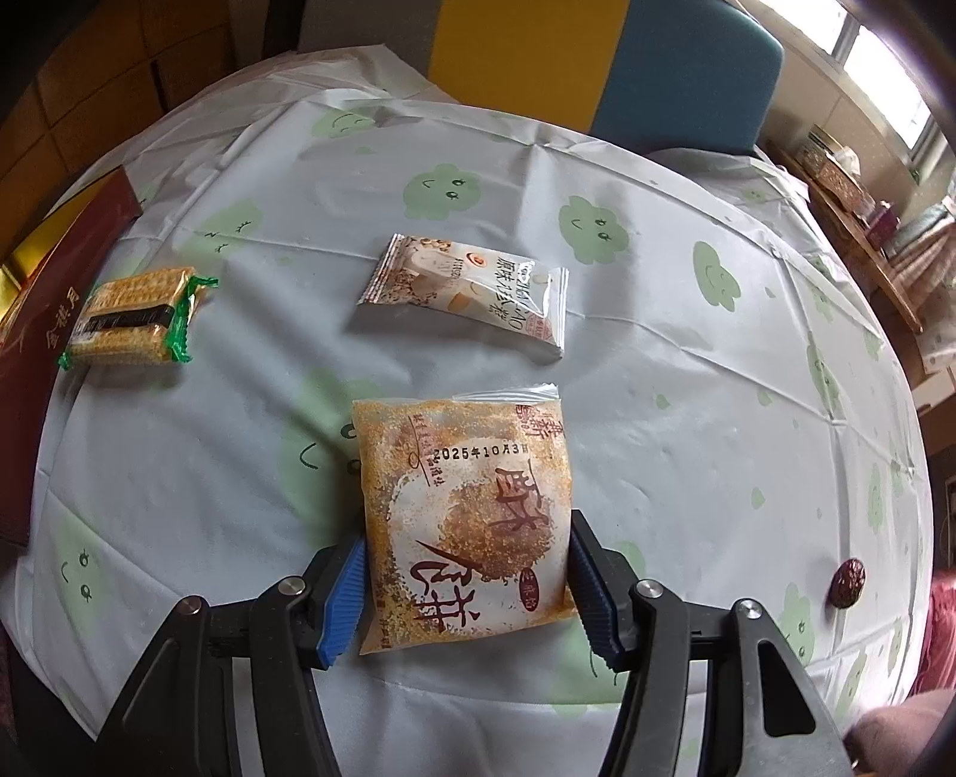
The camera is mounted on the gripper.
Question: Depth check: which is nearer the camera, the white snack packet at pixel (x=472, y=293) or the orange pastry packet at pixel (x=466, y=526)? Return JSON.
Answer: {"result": "orange pastry packet"}

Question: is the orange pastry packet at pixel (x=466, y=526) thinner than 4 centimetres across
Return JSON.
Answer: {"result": false}

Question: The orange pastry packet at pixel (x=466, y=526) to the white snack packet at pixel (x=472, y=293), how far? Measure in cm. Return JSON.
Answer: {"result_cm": 9.3}

